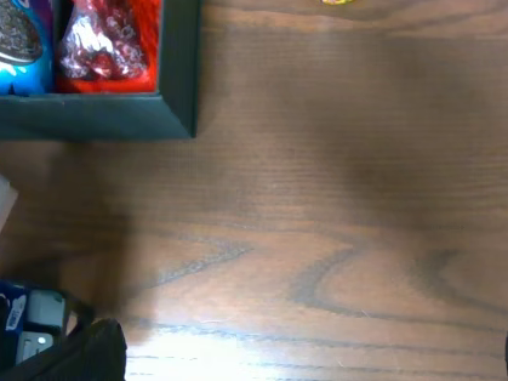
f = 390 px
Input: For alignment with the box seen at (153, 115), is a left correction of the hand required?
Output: Yes.
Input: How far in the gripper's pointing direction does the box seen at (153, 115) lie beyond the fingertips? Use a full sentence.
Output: The forward offset of the box seen at (153, 115) from the gripper's fingertips along the gripper's pointing direction is 188 millimetres.
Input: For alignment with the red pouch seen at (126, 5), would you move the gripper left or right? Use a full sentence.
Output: From the hand's current position, the red pouch seen at (126, 5) is to the left.
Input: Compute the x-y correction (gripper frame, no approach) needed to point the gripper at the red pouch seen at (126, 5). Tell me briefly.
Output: Move the gripper 136 millimetres left and 85 millimetres up.
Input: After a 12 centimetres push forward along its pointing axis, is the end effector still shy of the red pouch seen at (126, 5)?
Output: Yes.
